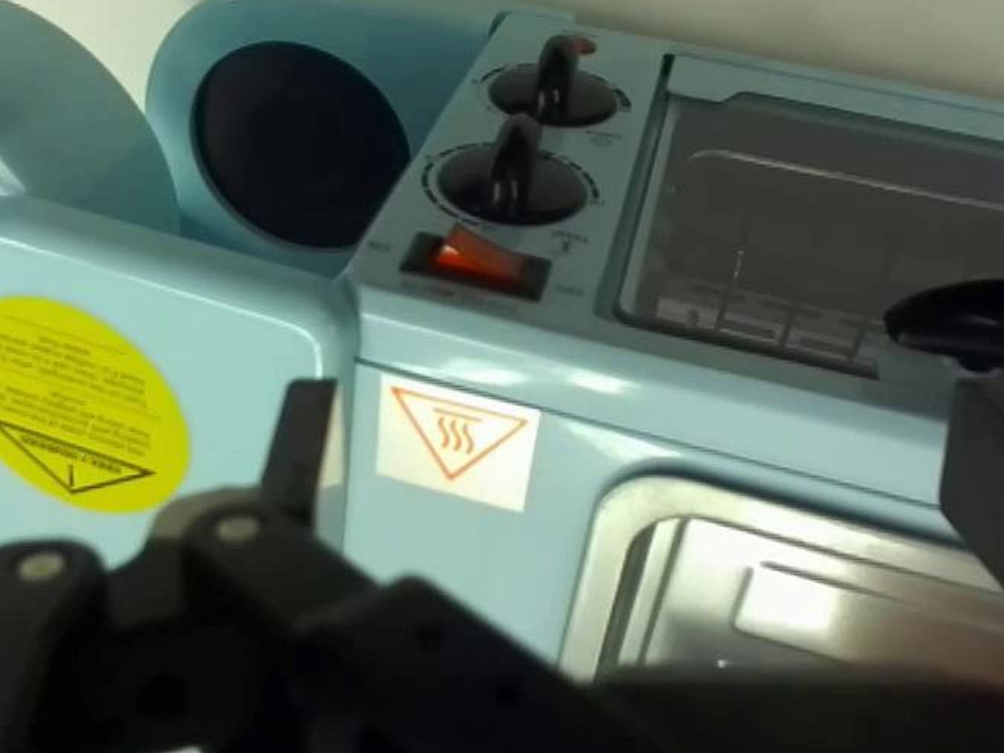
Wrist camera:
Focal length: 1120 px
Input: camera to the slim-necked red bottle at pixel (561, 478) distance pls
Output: No slim-necked red bottle visible
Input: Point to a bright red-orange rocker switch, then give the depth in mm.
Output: (484, 257), 243 mm
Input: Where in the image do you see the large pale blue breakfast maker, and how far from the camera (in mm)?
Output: (476, 331), 231 mm
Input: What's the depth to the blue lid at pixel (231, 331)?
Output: 236 mm
